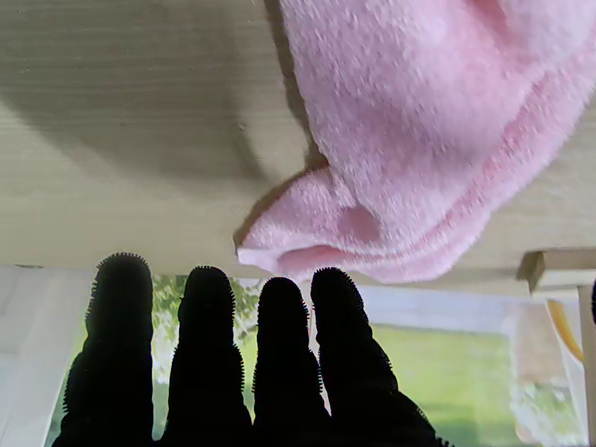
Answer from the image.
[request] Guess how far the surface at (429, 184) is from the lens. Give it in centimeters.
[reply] Estimated at 16.0 cm.
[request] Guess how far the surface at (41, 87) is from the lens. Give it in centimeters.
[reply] Estimated at 16.7 cm.
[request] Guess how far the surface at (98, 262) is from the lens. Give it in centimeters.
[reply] Estimated at 45.1 cm.
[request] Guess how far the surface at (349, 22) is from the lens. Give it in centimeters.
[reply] Estimated at 10.6 cm.
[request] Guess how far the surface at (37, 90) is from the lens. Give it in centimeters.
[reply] Estimated at 17.0 cm.
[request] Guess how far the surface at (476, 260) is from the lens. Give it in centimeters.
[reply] Estimated at 31.1 cm.
